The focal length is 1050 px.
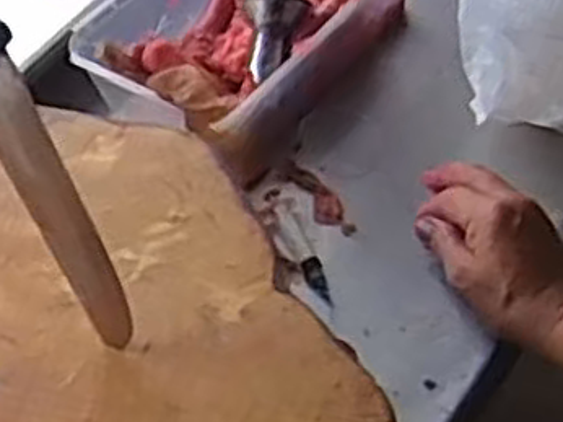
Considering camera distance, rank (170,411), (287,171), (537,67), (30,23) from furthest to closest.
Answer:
(30,23) → (287,171) → (537,67) → (170,411)

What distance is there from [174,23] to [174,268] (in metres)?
0.280

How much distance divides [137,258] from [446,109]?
0.289m

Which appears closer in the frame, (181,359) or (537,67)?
(181,359)

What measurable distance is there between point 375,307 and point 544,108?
0.180 m

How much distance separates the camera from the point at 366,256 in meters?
0.704

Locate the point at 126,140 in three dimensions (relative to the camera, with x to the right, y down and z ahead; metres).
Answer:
(-0.097, -0.044, 0.670)

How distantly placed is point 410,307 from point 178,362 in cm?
18.0

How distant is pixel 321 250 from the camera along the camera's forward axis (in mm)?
709

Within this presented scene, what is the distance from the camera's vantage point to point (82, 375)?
0.559 m

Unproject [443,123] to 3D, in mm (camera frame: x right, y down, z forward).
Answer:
(120, -65, 771)

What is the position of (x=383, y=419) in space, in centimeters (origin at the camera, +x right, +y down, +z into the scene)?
(5.0, 10.1, 51.7)

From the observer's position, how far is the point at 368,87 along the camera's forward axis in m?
0.794

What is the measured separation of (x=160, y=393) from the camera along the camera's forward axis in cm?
54.6

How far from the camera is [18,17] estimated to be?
969 mm

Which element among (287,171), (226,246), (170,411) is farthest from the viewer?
(287,171)

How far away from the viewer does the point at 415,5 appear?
855mm

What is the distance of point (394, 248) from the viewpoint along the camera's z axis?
706 mm

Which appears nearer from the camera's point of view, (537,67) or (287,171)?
(537,67)

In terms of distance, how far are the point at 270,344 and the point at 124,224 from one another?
12.7 cm

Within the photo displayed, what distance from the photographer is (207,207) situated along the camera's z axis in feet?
2.032

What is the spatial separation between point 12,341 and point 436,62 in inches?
15.88

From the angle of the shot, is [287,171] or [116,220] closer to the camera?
[116,220]
